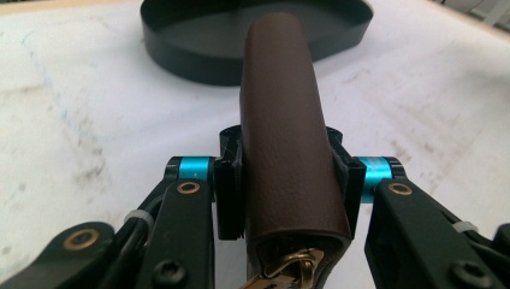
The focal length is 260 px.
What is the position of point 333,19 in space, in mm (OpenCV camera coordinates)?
(111, -176, 366)

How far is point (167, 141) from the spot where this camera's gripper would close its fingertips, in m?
0.099

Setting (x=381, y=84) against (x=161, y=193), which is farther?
(x=381, y=84)

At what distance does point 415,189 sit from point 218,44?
25.1 centimetres

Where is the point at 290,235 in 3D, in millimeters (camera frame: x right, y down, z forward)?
(10, 26, 74)

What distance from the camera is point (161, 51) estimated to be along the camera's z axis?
22.1 centimetres

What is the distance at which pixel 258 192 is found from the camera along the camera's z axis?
0.081 m

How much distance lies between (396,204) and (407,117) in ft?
0.696

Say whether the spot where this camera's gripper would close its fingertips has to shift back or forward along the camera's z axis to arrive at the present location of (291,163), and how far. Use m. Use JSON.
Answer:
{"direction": "back", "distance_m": 0.031}

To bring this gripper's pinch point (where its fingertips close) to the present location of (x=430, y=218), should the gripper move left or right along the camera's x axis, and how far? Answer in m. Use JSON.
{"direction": "right", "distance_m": 0.032}

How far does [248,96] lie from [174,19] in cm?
23.9

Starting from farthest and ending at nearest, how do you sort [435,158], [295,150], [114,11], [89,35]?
[114,11], [89,35], [435,158], [295,150]

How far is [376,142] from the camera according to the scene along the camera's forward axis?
216 mm

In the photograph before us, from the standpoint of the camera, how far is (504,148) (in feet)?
0.779

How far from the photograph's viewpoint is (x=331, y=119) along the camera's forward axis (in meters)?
0.226

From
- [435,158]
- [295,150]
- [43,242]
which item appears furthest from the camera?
[435,158]

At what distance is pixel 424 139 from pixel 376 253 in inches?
7.74

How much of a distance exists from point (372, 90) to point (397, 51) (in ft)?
0.375

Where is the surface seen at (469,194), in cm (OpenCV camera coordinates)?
(16.1, 3.7, 19.5)

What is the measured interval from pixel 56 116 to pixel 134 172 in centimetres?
7.7

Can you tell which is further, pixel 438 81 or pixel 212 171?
pixel 438 81

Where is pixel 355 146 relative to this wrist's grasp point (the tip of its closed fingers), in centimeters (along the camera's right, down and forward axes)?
(7.1, -0.6, 9.6)

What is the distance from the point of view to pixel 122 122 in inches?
7.38

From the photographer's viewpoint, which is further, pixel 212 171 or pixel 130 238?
pixel 212 171

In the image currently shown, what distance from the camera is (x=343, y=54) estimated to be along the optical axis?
0.306 meters

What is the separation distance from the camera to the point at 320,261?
0.262 feet

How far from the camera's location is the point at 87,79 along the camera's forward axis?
211 mm
